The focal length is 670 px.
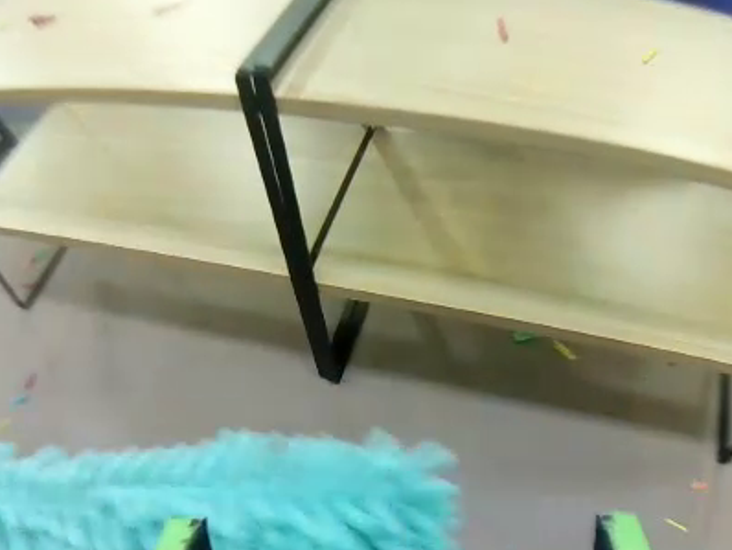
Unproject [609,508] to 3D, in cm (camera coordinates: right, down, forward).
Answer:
(22.1, 20.8, 54.7)

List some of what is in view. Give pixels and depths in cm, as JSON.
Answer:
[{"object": "duster", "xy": [300, 532], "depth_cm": 25.3}, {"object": "shelves", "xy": [539, 72], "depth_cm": 38.9}]

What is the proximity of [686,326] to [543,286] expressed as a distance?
11.9 cm

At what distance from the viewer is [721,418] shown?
0.587 m

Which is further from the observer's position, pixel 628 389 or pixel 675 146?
pixel 628 389

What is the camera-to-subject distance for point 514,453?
0.591m

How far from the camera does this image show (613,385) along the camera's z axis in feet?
2.045

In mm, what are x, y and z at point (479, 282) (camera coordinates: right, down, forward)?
(89, 5, 517)

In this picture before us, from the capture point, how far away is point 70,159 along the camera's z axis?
2.195ft

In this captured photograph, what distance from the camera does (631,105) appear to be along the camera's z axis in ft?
1.202

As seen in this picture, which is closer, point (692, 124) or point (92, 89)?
point (692, 124)

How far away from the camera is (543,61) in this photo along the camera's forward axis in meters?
0.396

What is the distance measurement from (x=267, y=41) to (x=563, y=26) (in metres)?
0.198

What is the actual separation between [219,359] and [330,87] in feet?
1.240

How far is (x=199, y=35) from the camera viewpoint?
0.451m

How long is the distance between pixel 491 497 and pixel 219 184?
15.10 inches

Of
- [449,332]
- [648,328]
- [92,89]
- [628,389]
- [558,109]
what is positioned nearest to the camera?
[558,109]

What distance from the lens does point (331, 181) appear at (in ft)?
1.990
